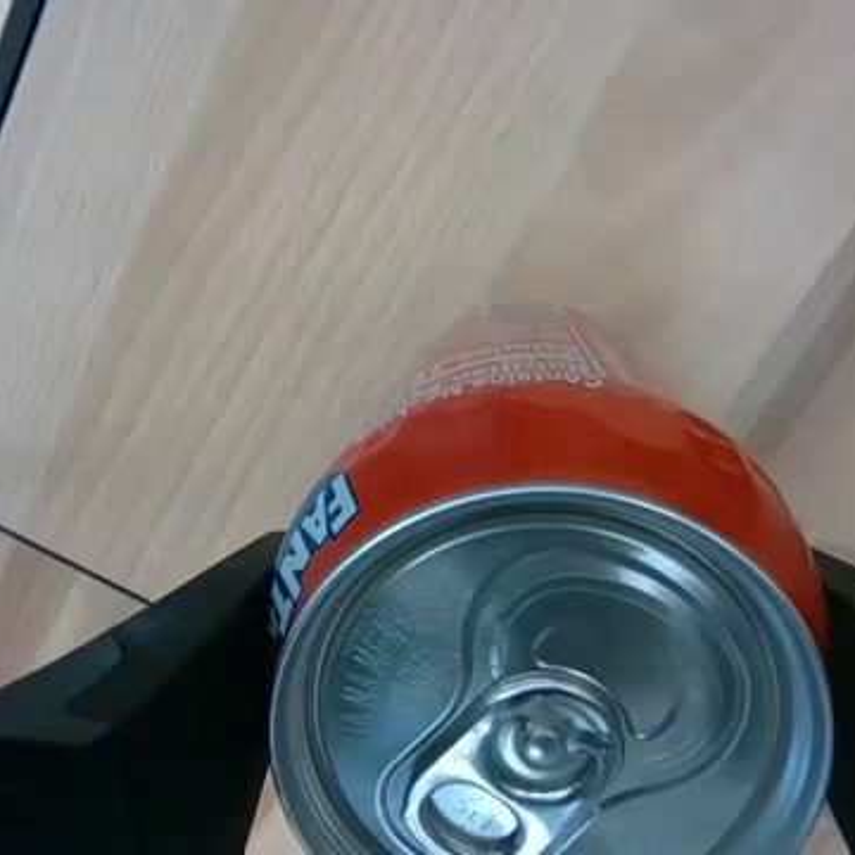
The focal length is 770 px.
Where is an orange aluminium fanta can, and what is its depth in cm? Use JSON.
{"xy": [552, 621], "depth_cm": 7.4}
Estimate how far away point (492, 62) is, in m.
0.182
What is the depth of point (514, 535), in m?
0.071
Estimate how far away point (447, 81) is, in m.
0.183
